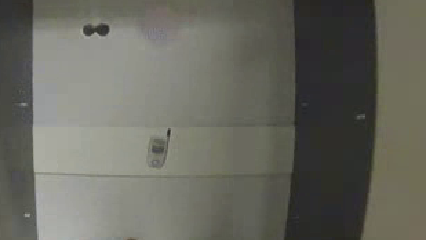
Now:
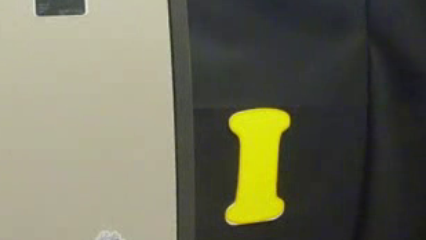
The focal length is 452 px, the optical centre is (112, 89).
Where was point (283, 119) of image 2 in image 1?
hidden
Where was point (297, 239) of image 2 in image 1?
hidden
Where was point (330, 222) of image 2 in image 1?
hidden
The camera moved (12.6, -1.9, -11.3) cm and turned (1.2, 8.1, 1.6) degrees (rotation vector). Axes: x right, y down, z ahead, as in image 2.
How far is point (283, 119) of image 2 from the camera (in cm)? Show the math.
Same point in image 1: hidden, so can't triangulate
Depth ≈ 80.1 cm
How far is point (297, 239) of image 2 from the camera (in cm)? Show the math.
Same point in image 1: hidden, so can't triangulate
Depth ≈ 79.8 cm
